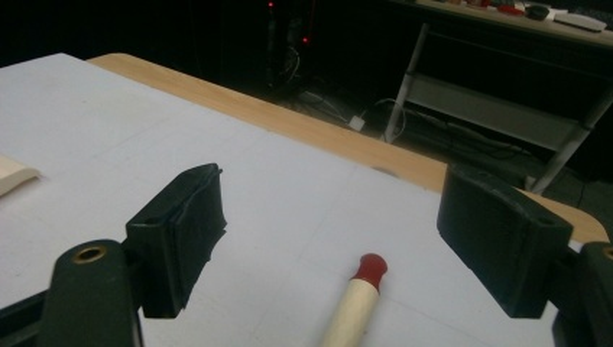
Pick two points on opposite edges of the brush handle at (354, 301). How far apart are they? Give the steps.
Physical span ≈ 2.1 cm
Opposite edges: (343, 297), (372, 310)
Apparent span = √((372 - 343)² + (310 - 297)²) = 32 px
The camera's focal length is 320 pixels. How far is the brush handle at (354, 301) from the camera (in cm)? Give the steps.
Depth = focal length × physical span / apparent span = 320 × 2.1 / 32 = 21.0 cm
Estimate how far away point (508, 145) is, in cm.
167.4
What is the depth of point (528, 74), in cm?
128.4
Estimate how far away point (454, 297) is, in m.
0.25
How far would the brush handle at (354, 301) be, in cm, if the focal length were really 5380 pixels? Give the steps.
Depth = focal length × physical span / apparent span = 5380 × 2.1 / 32 = 353.1 cm
